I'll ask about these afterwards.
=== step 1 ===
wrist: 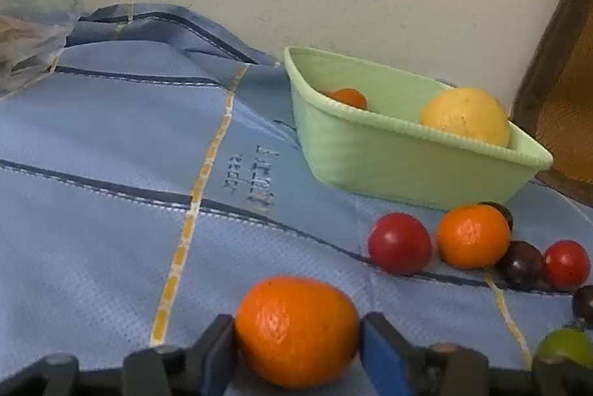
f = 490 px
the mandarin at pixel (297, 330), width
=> approximately 3.6 centimeters
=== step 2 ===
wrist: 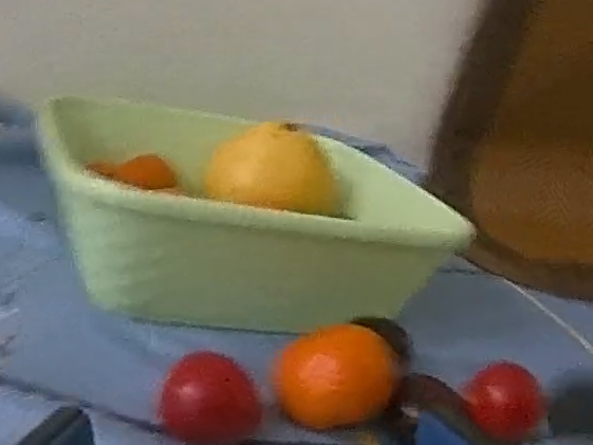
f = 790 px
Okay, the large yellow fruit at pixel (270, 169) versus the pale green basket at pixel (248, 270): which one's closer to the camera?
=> the pale green basket
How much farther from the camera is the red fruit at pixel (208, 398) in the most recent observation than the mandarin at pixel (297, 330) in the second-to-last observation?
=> 8.8 centimeters
